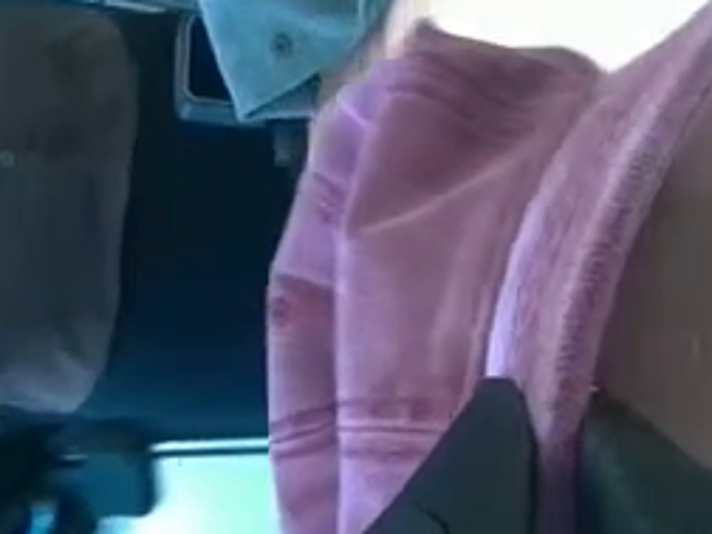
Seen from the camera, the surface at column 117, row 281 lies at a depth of 640 mm.
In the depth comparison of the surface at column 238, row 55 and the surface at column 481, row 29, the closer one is the surface at column 481, row 29.
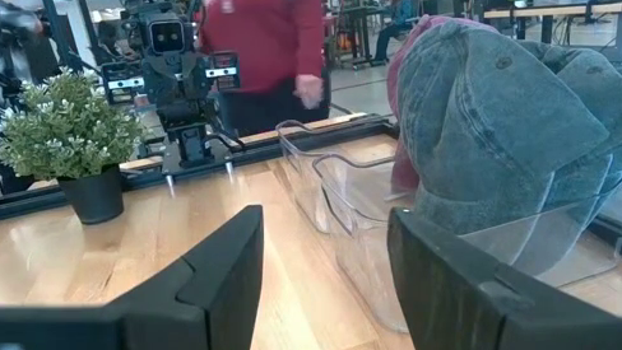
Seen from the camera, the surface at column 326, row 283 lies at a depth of 414 mm.
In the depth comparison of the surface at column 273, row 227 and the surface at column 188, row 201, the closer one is the surface at column 273, row 227.
